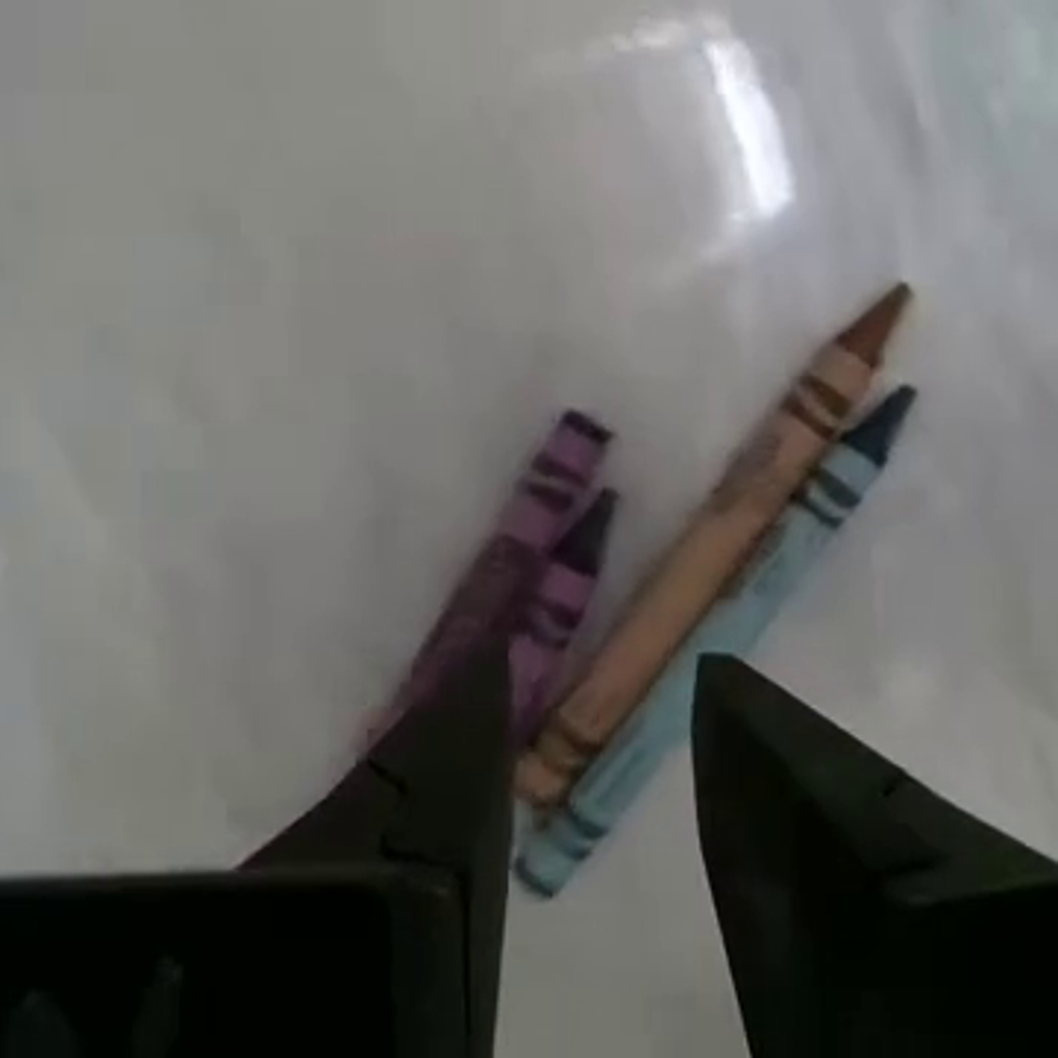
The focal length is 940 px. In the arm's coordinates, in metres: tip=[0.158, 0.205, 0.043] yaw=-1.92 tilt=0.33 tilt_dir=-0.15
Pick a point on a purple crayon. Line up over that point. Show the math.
Purple crayon: pixel (551, 615)
Where the gripper would land: (605, 658)
Gap right in the picture: about -0.007 m
Gap up in the picture: about 0.006 m
Picture right, in the arm's axes = (cos(yaw), sin(yaw)) = (cos(-1.92), sin(-1.92)) = (-0.342, -0.940)
Picture up, in the arm's axes = (-sin(yaw), cos(yaw)) = (0.940, -0.342)
Move = gap right * picture right + gap up * picture up = -0.007 * (-0.342, -0.940) + 0.006 * (0.940, -0.342) = (0.008, 0.005) m
Goal = tip + move = (0.158, 0.205) + (0.008, 0.005) = (0.166, 0.210) m
Length of the move = sqrt(0.008^2 + 0.005^2) = 0.009 m
Already lined up (within 0.02 m)? 0.009 < 0.02, so yes
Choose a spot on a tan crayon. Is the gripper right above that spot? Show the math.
Tan crayon: pixel (797, 430)
Where the gripper would land: (605, 658)
Gap right in the picture: about 0.027 m
Gap up in the picture: about 0.032 m
Picture right, in the arm's axes = (cos(yaw), sin(yaw)) = (cos(-1.92), sin(-1.92)) = (-0.342, -0.940)
Picture up, in the arm's axes = (-sin(yaw), cos(yaw)) = (0.940, -0.342)
Move = gap right * picture right + gap up * picture up = 0.027 * (-0.342, -0.940) + 0.032 * (0.940, -0.342) = (0.021, -0.036) m
Goal = tip + move = (0.158, 0.205) + (0.021, -0.036) = (0.179, 0.169) m
Length of the move = sqrt(0.021^2 + (-0.036)^2) = 0.042 m
Lined up (within 0.02 m)? 0.042 >= 0.02, so no
